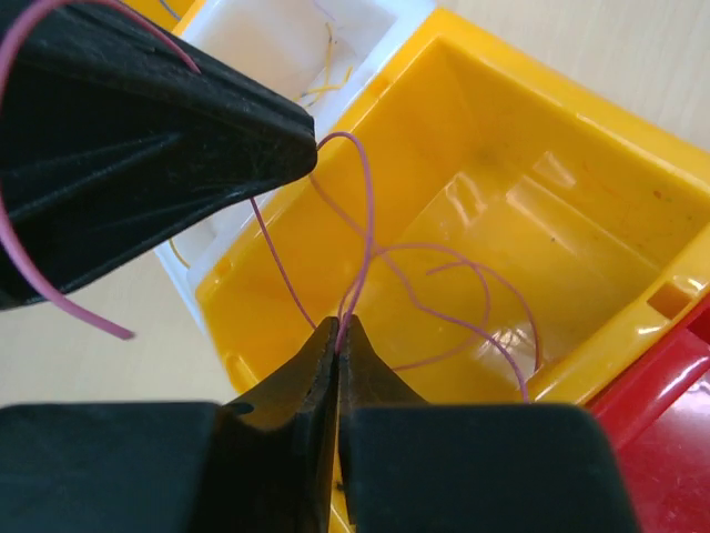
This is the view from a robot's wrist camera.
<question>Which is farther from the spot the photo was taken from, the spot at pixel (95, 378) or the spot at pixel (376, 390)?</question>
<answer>the spot at pixel (95, 378)</answer>
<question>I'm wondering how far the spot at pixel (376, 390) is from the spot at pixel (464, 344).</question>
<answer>12 cm</answer>
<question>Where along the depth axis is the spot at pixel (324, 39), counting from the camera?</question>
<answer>26 cm</answer>
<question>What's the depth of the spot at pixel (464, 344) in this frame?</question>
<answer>20 cm</answer>
